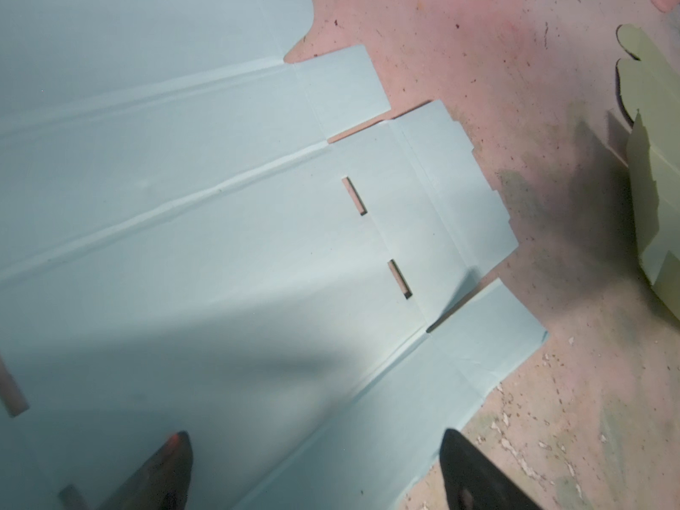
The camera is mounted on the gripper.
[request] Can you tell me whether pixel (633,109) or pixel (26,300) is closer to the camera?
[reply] pixel (26,300)
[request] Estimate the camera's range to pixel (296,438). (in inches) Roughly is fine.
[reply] 4
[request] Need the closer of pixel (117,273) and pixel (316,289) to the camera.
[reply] pixel (117,273)
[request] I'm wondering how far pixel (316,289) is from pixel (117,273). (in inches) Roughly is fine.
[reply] 3
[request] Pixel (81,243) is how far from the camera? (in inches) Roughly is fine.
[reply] 4
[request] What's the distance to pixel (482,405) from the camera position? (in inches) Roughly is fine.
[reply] 6
